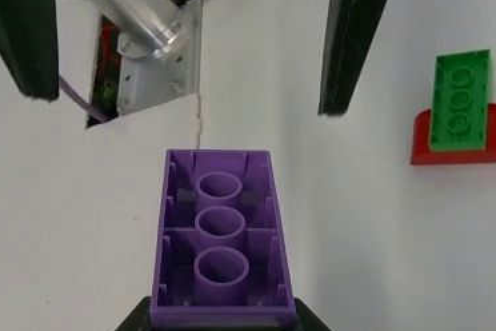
> Is it false or true that the purple brick @ 223,271 lies on the side of the green lego @ 463,74 opposite the right?
true
> If a flashlight at the purple brick @ 223,271 were aimed straight at the green lego @ 463,74, which way across the photo would its beam point, right or left?
right
